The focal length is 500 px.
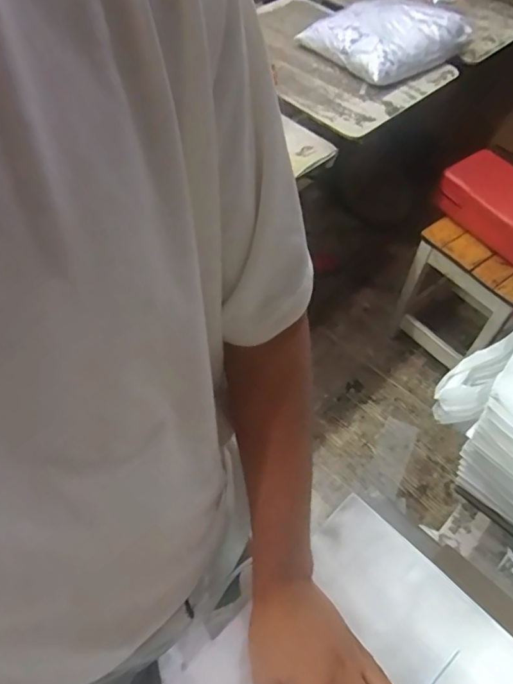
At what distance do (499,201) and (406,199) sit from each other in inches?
29.02

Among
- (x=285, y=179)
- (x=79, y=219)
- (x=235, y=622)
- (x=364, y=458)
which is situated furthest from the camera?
(x=364, y=458)

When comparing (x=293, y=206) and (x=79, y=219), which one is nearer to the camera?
(x=79, y=219)

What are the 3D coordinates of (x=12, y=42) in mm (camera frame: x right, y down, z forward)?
(-84, -103, 177)

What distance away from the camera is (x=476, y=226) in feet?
4.284

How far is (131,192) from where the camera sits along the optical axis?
0.222 m

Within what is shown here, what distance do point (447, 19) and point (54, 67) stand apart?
1265mm

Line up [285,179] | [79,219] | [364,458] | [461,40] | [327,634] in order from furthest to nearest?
1. [364,458]
2. [461,40]
3. [327,634]
4. [285,179]
5. [79,219]

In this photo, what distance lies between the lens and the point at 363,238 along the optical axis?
1910 mm

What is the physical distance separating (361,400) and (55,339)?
139.5 cm

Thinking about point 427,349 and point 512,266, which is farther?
point 427,349

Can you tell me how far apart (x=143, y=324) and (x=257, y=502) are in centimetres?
21.6

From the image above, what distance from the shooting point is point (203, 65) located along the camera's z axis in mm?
226

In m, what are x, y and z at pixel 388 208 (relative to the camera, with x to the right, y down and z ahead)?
(0.526, -0.531, 1.993)

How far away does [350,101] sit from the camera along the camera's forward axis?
1.101m

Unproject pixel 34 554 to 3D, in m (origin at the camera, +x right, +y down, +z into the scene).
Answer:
(-0.113, 0.108, 0.256)

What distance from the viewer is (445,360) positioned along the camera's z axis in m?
1.519

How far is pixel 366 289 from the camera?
1.804m

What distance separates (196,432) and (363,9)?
3.880 feet

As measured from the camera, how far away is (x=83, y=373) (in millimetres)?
239

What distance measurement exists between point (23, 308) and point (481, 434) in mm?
527

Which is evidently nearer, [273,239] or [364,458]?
[273,239]

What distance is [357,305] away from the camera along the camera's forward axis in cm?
178.0
